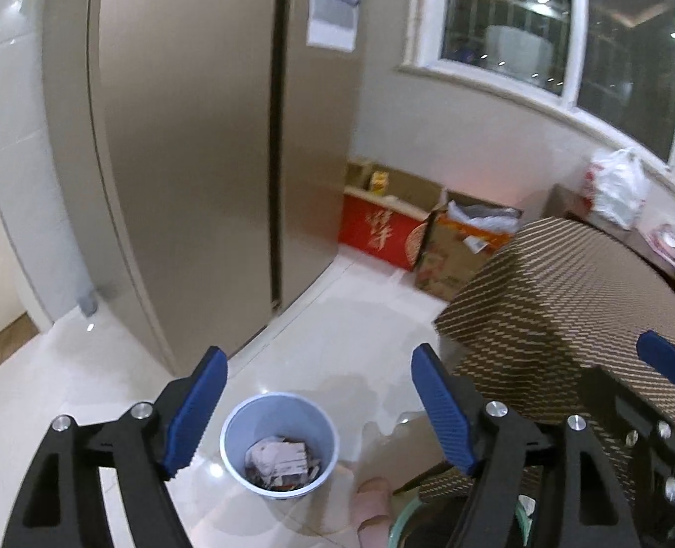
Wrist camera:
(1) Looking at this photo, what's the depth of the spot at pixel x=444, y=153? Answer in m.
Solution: 1.301 meters
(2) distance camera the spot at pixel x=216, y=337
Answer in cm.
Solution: 84.2 centimeters
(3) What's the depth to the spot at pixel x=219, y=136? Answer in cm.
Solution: 56.3 centimeters
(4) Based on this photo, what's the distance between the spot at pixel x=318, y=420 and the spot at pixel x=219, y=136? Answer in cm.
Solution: 66.1 centimeters
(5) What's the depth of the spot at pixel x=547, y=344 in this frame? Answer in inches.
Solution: 10.5 inches
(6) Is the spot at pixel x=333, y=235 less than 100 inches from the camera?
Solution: Yes
